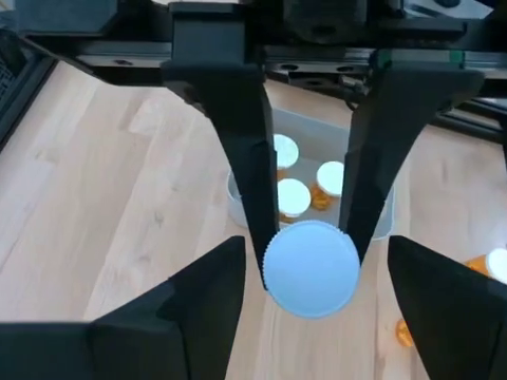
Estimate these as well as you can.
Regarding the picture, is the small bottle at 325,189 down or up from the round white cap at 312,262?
up

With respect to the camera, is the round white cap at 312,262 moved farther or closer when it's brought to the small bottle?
farther

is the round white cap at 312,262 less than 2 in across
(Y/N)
Y.

